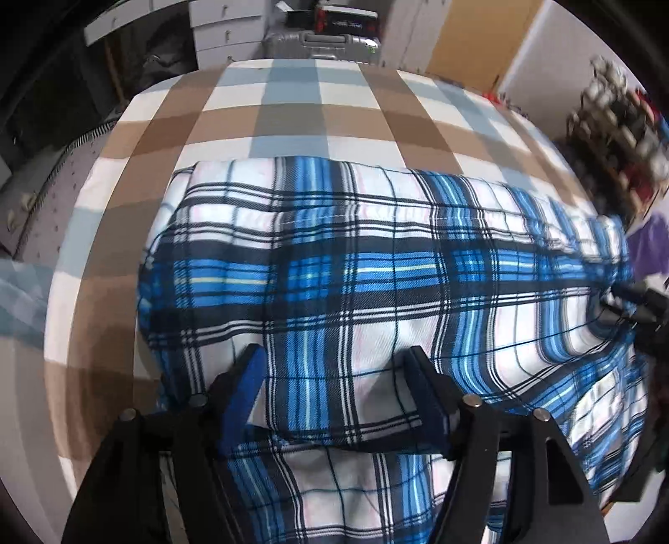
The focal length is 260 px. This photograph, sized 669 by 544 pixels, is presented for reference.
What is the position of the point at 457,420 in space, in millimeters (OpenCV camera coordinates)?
(40, 43, 68)

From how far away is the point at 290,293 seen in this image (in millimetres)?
116

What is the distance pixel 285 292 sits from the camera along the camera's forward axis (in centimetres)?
11.6

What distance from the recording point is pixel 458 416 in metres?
0.069

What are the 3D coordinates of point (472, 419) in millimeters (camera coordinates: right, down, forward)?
(43, 41, 64)

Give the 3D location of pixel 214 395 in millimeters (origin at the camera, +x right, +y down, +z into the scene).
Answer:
(-41, 38, 76)

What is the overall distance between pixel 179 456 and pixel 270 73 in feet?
1.264

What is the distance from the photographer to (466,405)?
0.071 m

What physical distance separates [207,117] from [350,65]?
0.233 metres

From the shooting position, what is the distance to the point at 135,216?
0.152 meters

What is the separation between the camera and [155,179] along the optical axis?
6.54 inches

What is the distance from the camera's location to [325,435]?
0.339 feet

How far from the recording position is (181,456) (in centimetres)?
4.7

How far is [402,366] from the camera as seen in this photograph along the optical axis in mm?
115
